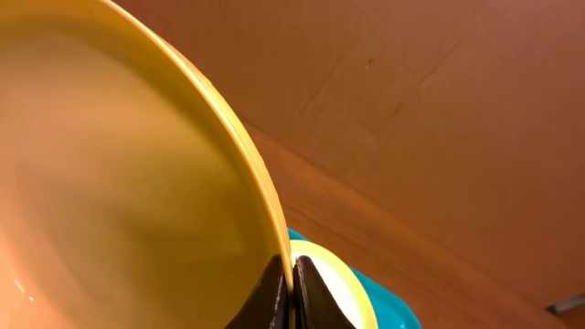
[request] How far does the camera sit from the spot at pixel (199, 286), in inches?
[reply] 5 in
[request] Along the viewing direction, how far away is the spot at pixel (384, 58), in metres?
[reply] 0.53 m
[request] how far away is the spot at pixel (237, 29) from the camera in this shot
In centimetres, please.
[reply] 55 cm
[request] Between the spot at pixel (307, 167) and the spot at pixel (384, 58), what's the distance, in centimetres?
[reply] 26 cm
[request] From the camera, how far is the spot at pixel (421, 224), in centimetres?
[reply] 70 cm
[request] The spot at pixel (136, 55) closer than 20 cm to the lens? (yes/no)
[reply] yes
